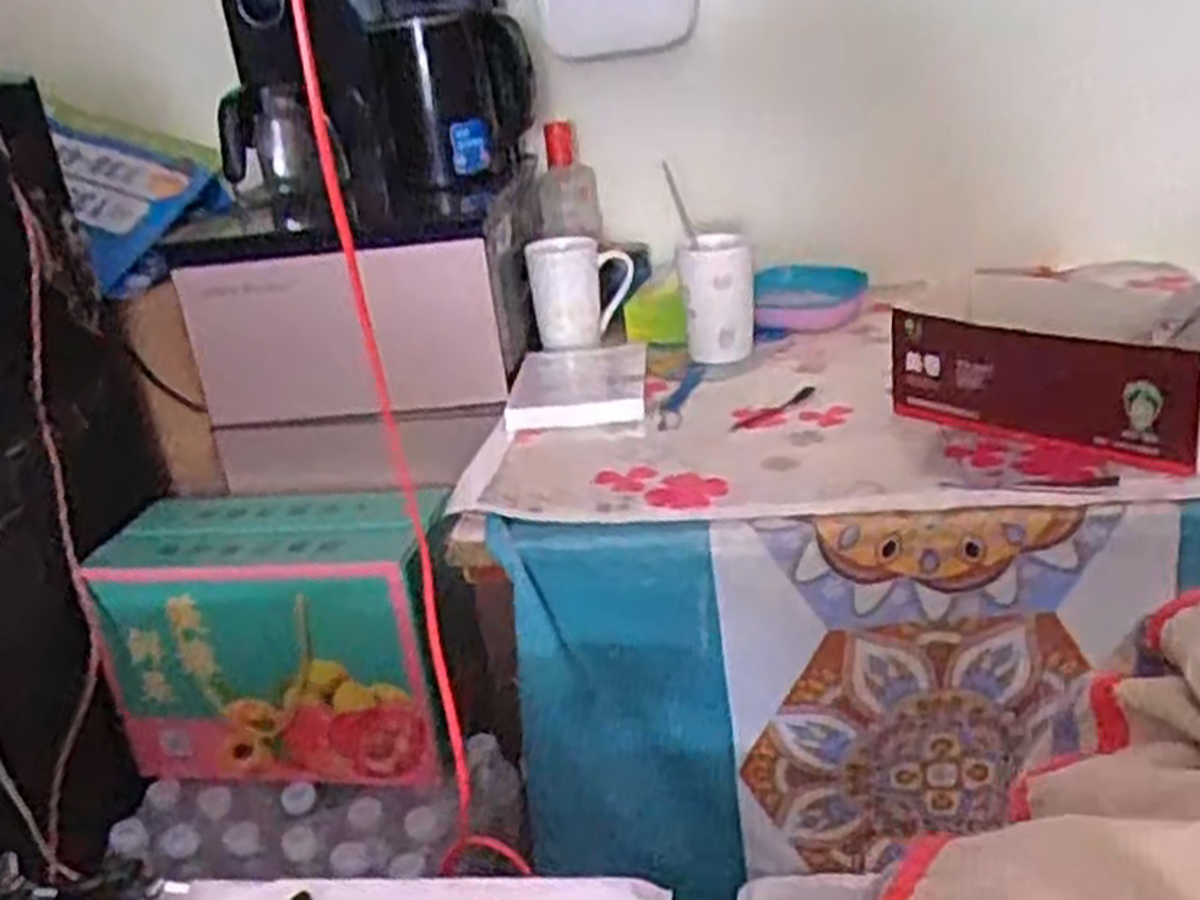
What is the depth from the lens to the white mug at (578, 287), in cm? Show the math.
Opposite edges: (579, 236), (579, 349)
Physical size across the view ~ 12.3 cm
Apparent size = 349 - 236 = 113 px
Focal length ~ 1140 px
Depth = focal length * physical size / apparent size = 1140 * 12.3 / 113 = 124.1 cm
